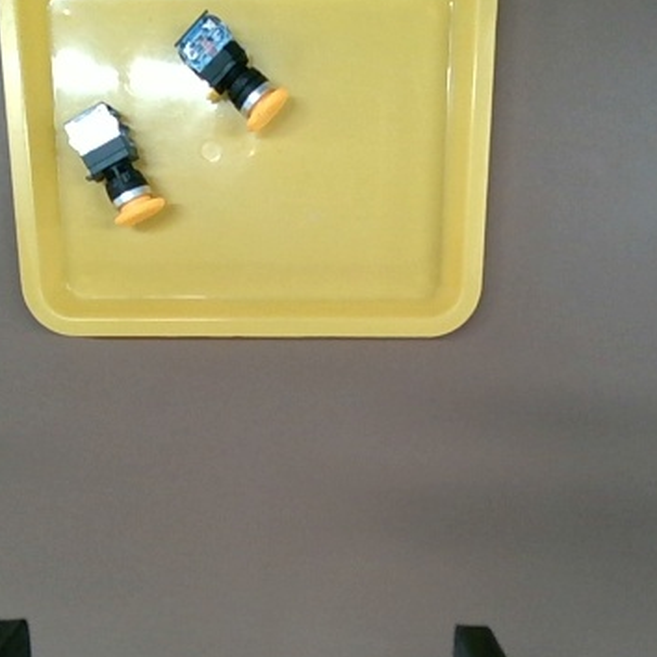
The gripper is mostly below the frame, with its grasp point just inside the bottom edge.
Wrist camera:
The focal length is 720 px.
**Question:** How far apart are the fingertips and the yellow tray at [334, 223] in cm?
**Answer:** 41.3cm

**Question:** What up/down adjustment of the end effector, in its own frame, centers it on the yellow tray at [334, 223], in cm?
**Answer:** 13.2cm up

